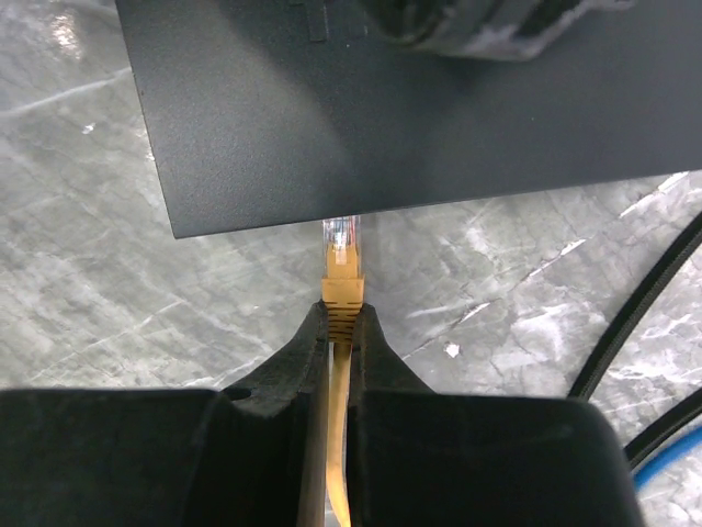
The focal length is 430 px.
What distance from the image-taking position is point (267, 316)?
0.501ft

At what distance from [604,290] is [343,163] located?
112 millimetres

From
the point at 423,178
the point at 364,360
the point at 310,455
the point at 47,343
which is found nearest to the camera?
the point at 310,455

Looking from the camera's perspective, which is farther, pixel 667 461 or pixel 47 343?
pixel 667 461

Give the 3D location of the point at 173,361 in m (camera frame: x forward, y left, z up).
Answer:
(0.155, 0.067, -0.036)

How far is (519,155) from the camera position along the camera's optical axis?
117 mm

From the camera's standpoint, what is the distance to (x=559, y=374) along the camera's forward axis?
16.9 cm

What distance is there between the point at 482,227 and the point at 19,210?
15.1 cm

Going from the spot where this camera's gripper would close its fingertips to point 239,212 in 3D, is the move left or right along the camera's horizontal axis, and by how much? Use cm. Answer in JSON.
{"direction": "left", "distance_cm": 2.7}

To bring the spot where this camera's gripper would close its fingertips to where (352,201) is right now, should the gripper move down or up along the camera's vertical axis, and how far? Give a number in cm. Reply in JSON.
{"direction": "up", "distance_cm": 3.5}

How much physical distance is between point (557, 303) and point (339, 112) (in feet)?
0.353

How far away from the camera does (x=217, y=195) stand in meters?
0.117

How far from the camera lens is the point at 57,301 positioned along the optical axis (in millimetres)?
146

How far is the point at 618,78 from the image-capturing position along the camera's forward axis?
0.370ft

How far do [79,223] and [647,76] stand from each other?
17.3cm

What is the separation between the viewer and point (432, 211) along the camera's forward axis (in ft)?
0.478

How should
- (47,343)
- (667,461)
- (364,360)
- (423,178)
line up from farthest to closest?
(667,461) → (47,343) → (423,178) → (364,360)

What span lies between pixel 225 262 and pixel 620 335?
14.8 cm

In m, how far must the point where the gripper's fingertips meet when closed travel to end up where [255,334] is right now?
0.033

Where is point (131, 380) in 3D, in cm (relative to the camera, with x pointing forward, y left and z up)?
(15.6, 8.3, -4.4)

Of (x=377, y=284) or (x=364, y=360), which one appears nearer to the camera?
(x=364, y=360)

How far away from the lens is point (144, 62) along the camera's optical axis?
106mm

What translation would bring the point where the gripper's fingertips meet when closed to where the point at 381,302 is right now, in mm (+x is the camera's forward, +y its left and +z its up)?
(5, -13, 4)

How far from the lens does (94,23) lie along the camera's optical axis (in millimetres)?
122

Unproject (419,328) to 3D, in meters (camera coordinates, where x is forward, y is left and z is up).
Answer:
(0.159, -0.022, -0.025)

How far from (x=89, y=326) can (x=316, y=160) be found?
0.102 meters
